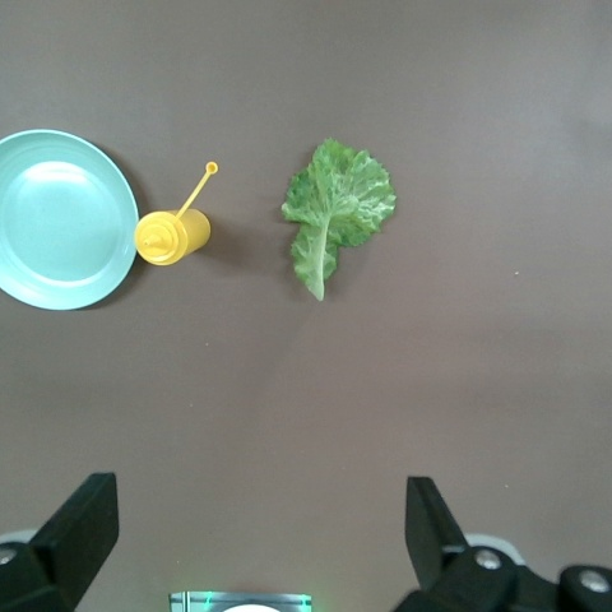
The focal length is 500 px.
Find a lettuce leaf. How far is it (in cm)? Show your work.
Location: (334, 211)
Opposite edges: (292, 257), (373, 157)
Span in pixels = sqrt((373 - 292)^2 + (257 - 157)^2) = 129 px
True span: about 14.3 cm
Distance from the camera = focal length * true span / span in pixels = 500 * 14.3 / 129 = 55.4 cm
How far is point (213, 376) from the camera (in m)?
0.613
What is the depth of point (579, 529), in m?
0.658
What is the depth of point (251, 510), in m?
0.653
